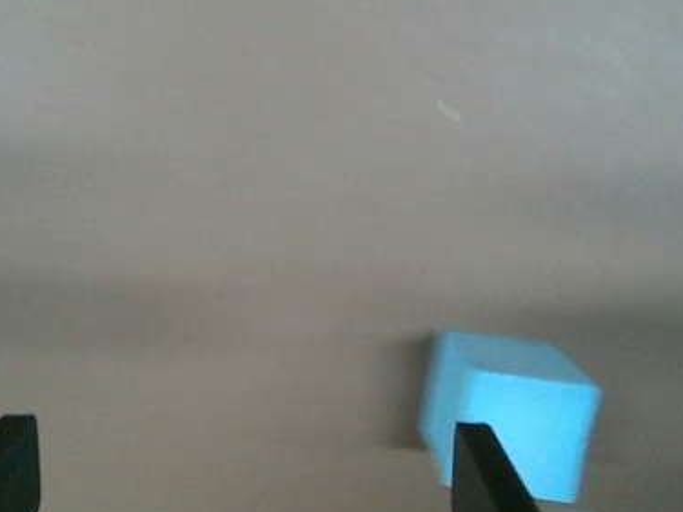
(1) depth of pixel (498, 128)
A: 35.5 cm
B: 17.8 cm
Solution: A
(2) what depth is pixel (142, 487) at
A: 37.7 cm
B: 53.5 cm
C: 76.0 cm
Solution: A
(3) How far do you reckon pixel (118, 269) is from pixel (498, 128)?
A: 20.5 cm
B: 11.2 cm
Solution: A
(4) Can you tell if pixel (300, 62) is more than 20 cm away from the camera?
A: Yes
B: No
Solution: A
(5) distance from camera to pixel (489, 240)?
A: 20.9 cm
B: 36.6 cm
Solution: B
(6) What distance is pixel (118, 269) from the camera at?
A: 21.2 cm
B: 59.1 cm
C: 98.8 cm
D: 35.4 cm
Solution: D
